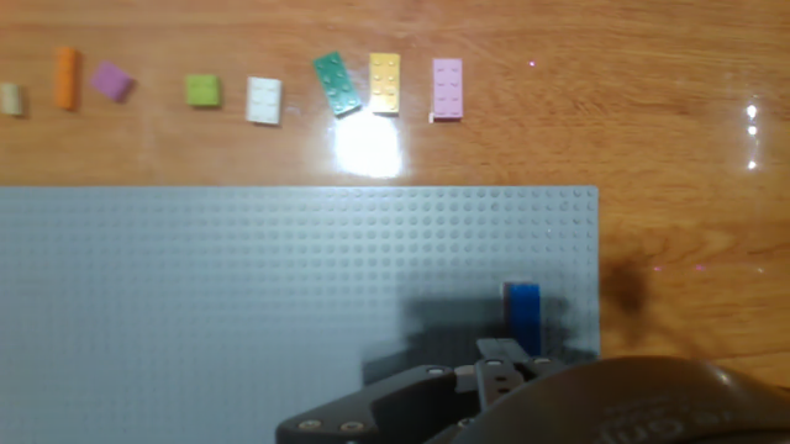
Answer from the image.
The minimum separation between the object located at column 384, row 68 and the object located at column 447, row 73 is 19 millimeters.
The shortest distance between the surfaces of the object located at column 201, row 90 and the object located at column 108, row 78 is 29 millimeters.
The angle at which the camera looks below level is 88 degrees.
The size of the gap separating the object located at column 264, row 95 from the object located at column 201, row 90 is 16 millimeters.
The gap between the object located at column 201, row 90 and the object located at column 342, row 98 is 53 millimeters.
